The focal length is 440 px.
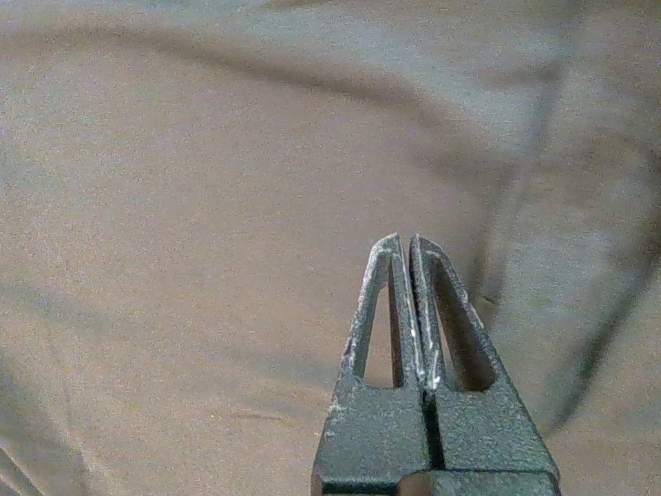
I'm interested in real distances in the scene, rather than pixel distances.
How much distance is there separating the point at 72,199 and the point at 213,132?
0.07 meters

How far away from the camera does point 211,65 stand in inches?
5.38

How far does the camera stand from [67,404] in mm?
225

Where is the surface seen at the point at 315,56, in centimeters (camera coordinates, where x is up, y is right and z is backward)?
(5.5, -0.4, -12.9)

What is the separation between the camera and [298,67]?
5.21 inches

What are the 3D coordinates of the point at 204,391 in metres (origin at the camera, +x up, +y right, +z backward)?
(-0.057, -0.050, -0.181)

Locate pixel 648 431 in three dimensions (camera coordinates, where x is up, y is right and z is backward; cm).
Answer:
(-5.3, 9.2, -11.9)

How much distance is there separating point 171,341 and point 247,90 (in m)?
0.10

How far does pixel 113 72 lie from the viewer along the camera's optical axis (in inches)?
5.85

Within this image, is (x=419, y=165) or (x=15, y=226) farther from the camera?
(x=15, y=226)

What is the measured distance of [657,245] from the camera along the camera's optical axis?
0.369 feet

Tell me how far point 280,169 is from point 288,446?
11.3cm

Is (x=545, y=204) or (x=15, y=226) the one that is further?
(x=15, y=226)

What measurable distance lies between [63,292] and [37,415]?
0.308 ft

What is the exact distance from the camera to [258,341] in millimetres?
153

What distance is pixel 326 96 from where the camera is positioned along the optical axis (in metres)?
0.14

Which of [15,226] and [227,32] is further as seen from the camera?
[15,226]

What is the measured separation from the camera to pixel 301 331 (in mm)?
146

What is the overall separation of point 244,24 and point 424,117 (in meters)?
0.06

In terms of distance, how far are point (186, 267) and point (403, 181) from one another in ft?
0.26

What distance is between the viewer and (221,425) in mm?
188
